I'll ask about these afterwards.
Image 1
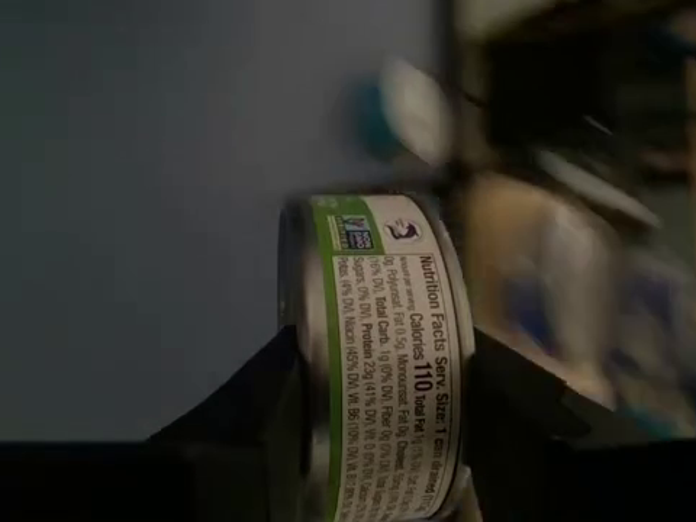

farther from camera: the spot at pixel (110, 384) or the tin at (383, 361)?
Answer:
the spot at pixel (110, 384)
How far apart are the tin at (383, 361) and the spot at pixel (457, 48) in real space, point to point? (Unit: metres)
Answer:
0.509 m
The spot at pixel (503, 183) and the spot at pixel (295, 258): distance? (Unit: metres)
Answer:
0.188 m
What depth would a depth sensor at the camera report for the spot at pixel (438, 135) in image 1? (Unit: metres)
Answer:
0.424 m
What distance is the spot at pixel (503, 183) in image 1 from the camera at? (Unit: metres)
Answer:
0.255 m
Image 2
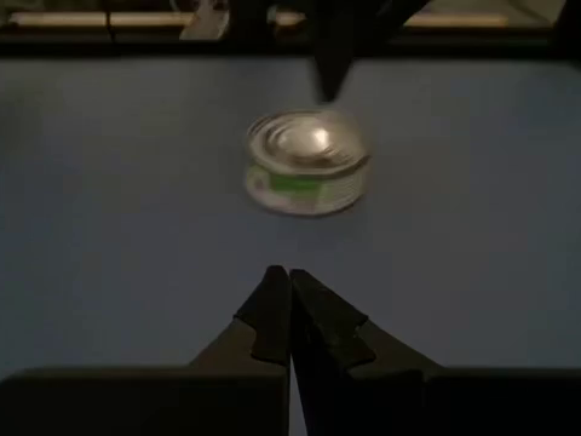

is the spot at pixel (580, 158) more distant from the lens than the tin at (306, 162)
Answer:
yes
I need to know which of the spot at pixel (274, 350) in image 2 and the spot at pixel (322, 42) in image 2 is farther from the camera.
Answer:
the spot at pixel (322, 42) in image 2
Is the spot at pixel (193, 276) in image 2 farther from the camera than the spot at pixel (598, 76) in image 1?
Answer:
no
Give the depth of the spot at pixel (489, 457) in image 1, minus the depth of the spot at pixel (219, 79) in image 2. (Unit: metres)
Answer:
-0.338 m
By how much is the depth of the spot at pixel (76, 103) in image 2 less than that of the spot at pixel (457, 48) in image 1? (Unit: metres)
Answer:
0.148 m
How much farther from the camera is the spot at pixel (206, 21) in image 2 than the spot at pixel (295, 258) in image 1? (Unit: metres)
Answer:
0.399 m
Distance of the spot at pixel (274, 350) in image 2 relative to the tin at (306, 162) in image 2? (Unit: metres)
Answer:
0.198 m
